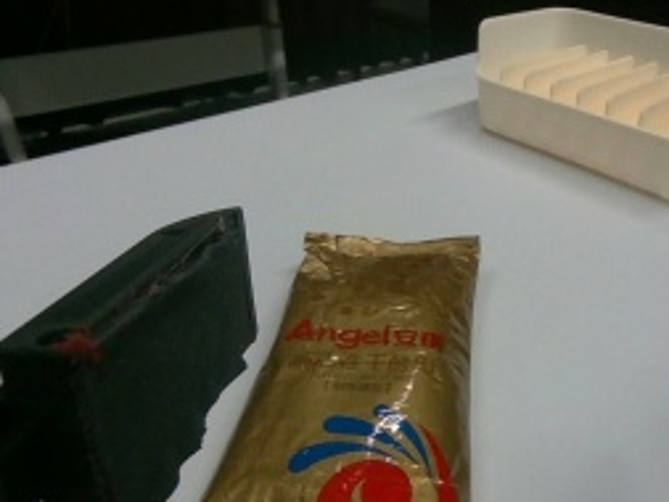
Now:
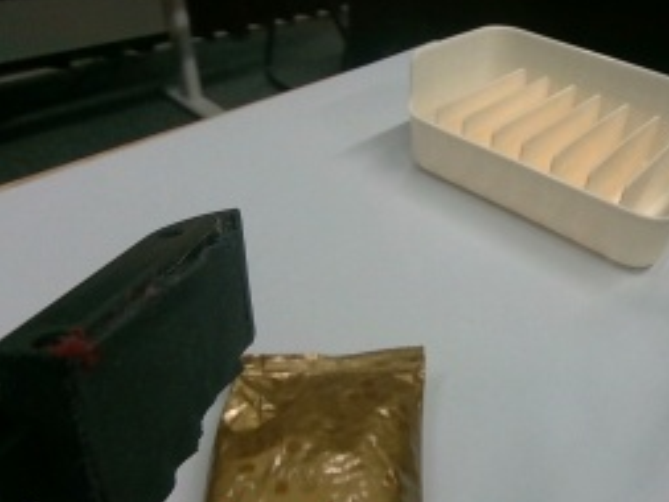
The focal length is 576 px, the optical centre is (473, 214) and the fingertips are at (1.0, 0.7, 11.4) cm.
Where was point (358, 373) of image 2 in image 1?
[418, 255]
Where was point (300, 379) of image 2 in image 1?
[367, 257]
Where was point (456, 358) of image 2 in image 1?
[510, 265]
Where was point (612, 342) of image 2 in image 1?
[661, 259]
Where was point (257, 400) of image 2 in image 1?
[331, 264]
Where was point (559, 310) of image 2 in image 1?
[611, 233]
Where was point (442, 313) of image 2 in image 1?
[501, 234]
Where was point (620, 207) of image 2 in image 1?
out of view
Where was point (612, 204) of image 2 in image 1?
[662, 137]
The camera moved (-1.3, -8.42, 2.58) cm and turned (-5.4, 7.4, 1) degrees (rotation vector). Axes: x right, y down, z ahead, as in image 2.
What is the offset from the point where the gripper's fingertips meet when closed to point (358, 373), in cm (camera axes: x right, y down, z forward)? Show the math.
Match in image 1: (418, 255)
Lens distortion: small
Without the rotation = (418, 255) rotated by (5.4, -7.4, -1) degrees = (342, 202)
Parallax in y = 202 - 373 = -171 px
Pixels from centre = 202 - 214 = -12 px
Depth = (focal length * move down - pixels from centre * move ahead) / parallax = (576 * (-8.42) - (-12) * 2.58) / (-171) = (-4849.92 - (-30.96)) / (-171) = -4818.96 / (-171) = 28.2 cm
Right of the camera = (x - centre x) * depth / focal length = (358 - 473) * 28.2 / 576 = -5.6 cm
Down from the camera = (y - centre y) * depth / focal length = (373 - 214) * 28.2 / 576 = 7.8 cm
From the fingertips = (right, down, depth) - fingertips = (-5.6, 7.8, 28.2) - (1.0, 0.7, 11.4) = (-6.6, 7.1, 16.8) cm
Between the fingers? no
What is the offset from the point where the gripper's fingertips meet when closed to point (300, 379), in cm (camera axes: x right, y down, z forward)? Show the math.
Match in image 1: (367, 257)
Lens distortion: small
Without the rotation = (367, 257) rotated by (5.4, -7.4, -1) degrees = (288, 206)
Parallax in y = 206 - 379 = -173 px
Pixels from centre = 206 - 214 = -8 px
Depth = (focal length * move down - pixels from centre * move ahead) / parallax = (576 * (-8.42) - (-8) * 2.58) / (-173) = (-4849.92 - (-20.64)) / (-173) = -4829.28 / (-173) = 27.9 cm
Right of the camera = (x - centre x) * depth / focal length = (300 - 473) * 27.9 / 576 = -8.4 cm
Down from the camera = (y - centre y) * depth / focal length = (379 - 214) * 27.9 / 576 = 8.0 cm
From the fingertips = (right, down, depth) - fingertips = (-8.4, 8.0, 27.9) - (1.0, 0.7, 11.4) = (-9.4, 7.3, 16.5) cm
Between the fingers? no
